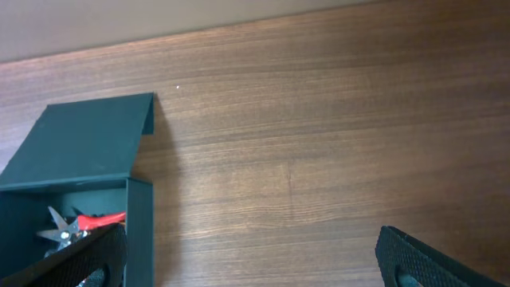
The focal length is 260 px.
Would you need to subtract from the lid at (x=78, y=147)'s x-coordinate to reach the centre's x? No
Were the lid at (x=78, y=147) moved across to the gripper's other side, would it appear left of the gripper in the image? No
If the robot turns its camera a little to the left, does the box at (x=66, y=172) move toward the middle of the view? Yes
